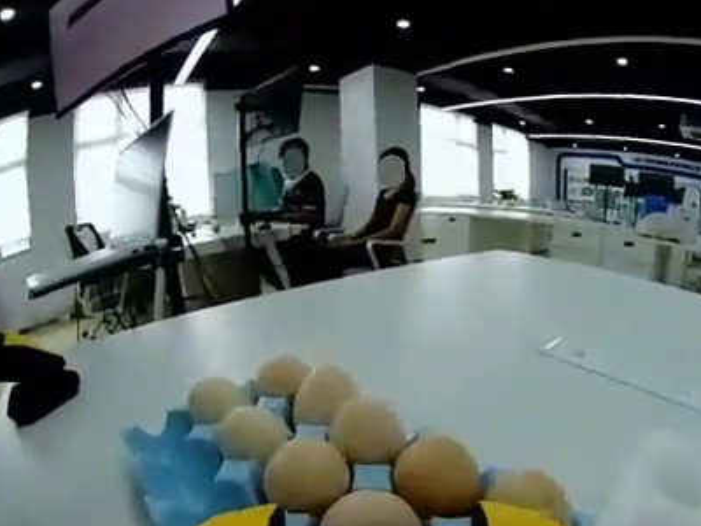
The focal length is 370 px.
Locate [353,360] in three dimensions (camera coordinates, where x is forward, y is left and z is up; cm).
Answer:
(36.9, -0.2, -9.9)

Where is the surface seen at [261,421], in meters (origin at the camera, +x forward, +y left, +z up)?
(0.177, 0.048, -0.081)

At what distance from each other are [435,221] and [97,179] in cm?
390.5

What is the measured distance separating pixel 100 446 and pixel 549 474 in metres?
0.337

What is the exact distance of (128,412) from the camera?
0.277m

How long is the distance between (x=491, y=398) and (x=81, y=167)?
4.859 meters

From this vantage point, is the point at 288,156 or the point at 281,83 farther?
the point at 288,156

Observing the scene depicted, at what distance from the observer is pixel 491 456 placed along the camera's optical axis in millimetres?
205

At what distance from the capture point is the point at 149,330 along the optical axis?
1.656 ft

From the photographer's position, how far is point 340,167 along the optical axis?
209.15 inches

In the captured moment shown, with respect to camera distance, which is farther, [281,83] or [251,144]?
[251,144]

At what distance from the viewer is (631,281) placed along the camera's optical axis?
2.202 ft

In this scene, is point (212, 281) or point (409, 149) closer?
point (212, 281)

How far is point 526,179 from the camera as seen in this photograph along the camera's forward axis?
20.210ft

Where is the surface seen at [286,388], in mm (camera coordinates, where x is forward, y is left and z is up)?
(234, 44, -82)

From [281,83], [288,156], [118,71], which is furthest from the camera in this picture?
[288,156]

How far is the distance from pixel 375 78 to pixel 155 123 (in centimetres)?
413.3

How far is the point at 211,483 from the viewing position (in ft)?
0.504

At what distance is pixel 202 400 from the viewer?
0.212 meters

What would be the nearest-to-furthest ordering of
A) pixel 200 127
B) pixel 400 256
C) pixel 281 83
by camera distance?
pixel 281 83, pixel 400 256, pixel 200 127

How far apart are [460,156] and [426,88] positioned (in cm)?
132.7

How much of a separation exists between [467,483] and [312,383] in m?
0.117

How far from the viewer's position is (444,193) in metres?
5.887
